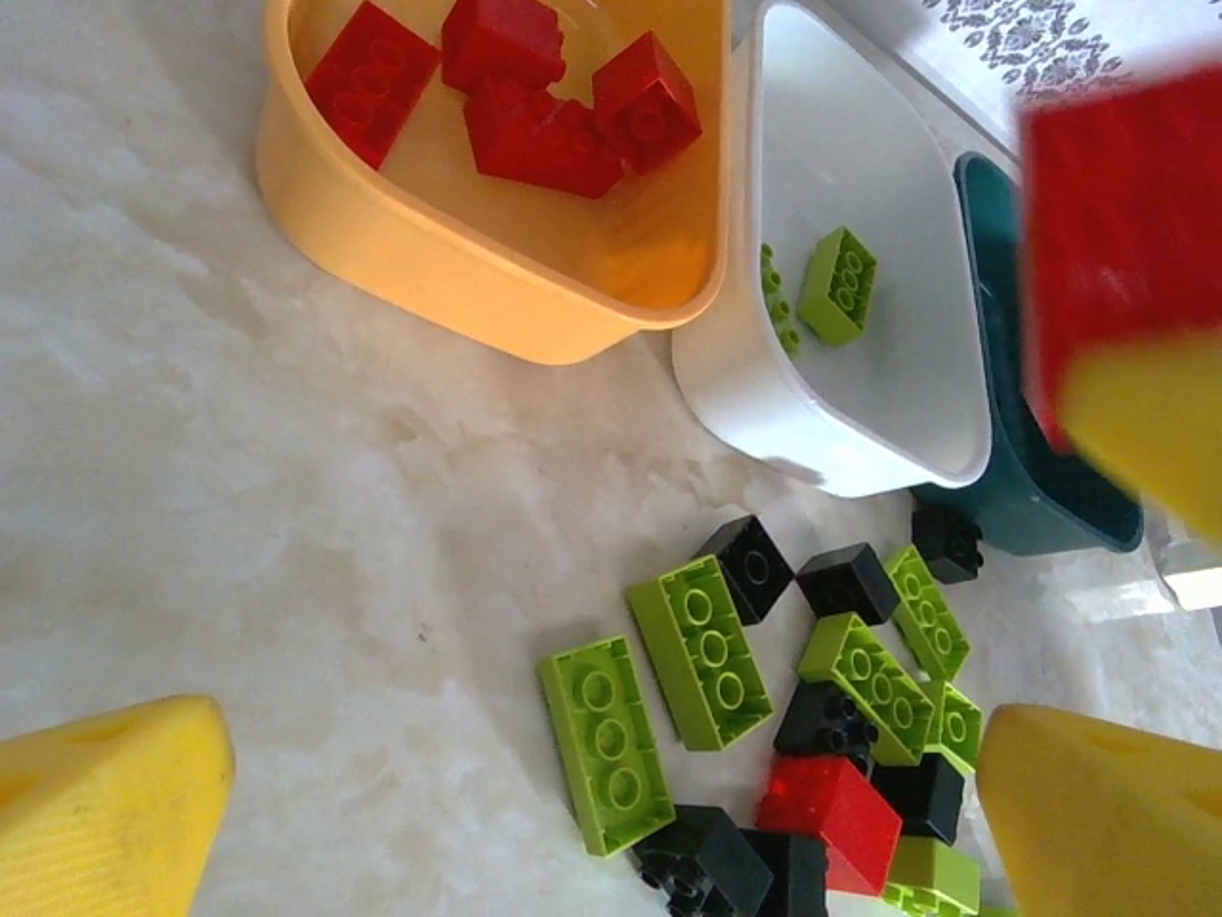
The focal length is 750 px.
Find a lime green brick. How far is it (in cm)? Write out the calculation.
Location: (592, 688)
Edges: (579, 649), (633, 842)
Apparent size = √((633 - 579)² + (842 - 649)²) = 200 px
Real size ≈ 6.3 cm
Depth = focal length × real size / apparent size = 750 × 6.3 / 200 = 23.6 cm
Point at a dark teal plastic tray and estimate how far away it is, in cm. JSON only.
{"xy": [1037, 501], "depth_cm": 37.3}
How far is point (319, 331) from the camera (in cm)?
24.4
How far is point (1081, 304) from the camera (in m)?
0.133
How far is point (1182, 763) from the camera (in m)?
0.074
